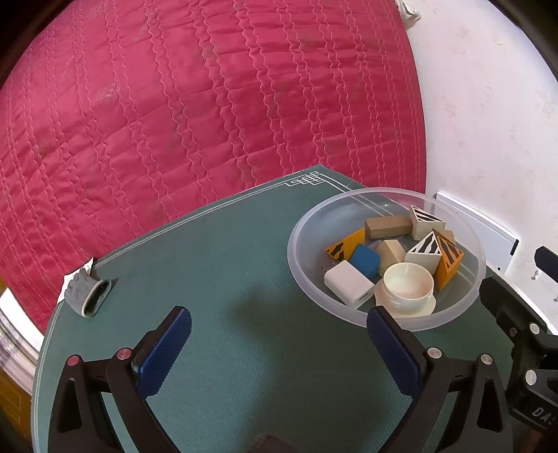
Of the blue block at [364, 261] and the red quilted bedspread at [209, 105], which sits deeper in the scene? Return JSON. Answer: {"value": "red quilted bedspread"}
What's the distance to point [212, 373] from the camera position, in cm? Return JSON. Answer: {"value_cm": 16}
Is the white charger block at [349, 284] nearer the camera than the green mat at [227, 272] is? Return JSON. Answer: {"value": true}
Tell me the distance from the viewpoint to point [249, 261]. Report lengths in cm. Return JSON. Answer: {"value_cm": 28}
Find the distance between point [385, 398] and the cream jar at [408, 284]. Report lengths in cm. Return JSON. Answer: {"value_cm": 10}
